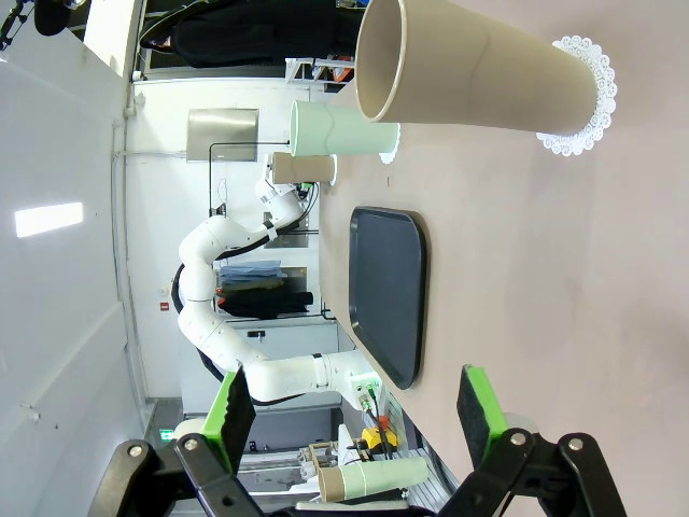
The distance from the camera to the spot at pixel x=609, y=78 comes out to 203mm.
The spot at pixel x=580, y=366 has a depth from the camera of 252mm.
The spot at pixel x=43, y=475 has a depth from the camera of 1745mm.
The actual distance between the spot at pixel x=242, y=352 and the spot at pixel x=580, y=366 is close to 888mm.
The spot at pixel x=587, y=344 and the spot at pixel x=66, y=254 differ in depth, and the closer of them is the spot at pixel x=587, y=344.
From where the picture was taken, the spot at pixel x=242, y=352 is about 998mm away.
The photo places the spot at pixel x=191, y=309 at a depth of 975mm.
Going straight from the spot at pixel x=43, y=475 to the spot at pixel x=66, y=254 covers 1669mm.
